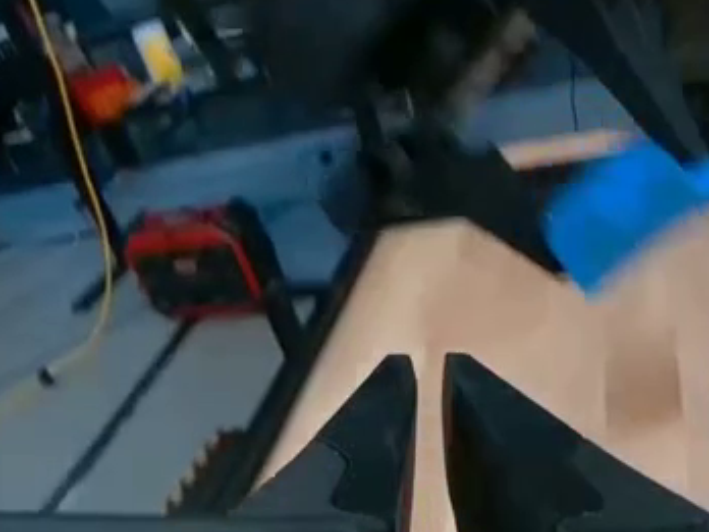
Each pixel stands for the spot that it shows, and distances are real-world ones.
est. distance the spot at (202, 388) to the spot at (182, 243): 0.50 m
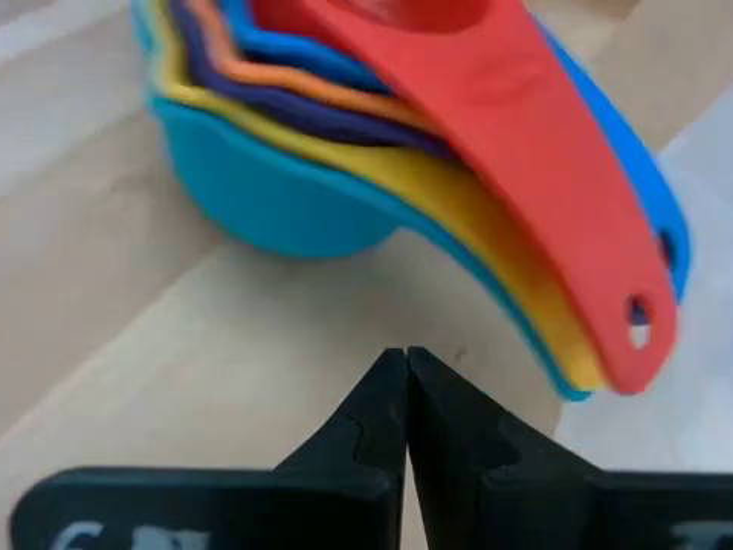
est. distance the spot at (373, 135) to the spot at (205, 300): 0.07 m
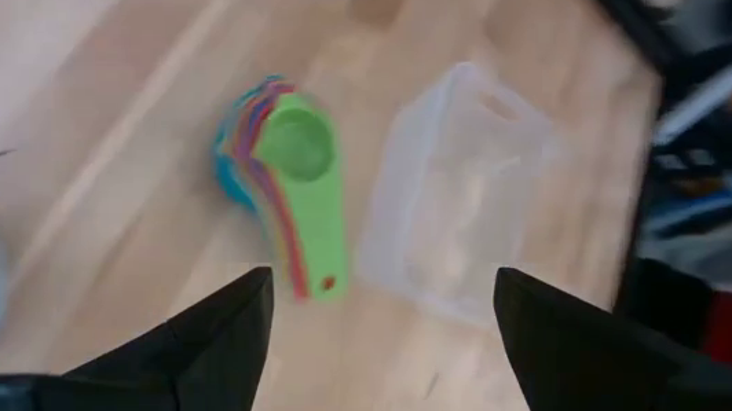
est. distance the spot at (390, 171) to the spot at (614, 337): 0.35 m
